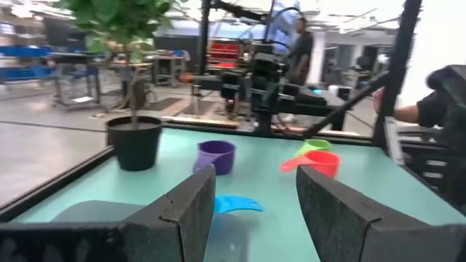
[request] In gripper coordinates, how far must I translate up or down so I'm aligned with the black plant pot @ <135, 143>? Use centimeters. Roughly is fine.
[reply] down by 12
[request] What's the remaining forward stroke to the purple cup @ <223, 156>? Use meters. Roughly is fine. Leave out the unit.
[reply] 0.35
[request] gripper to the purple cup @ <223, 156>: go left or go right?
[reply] left
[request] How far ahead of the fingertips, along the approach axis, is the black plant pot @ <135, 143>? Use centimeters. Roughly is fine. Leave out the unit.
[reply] 34
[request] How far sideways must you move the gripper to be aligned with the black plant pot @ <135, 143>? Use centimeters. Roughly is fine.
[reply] left by 21
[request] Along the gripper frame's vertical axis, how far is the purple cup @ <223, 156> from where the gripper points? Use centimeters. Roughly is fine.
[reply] down by 16
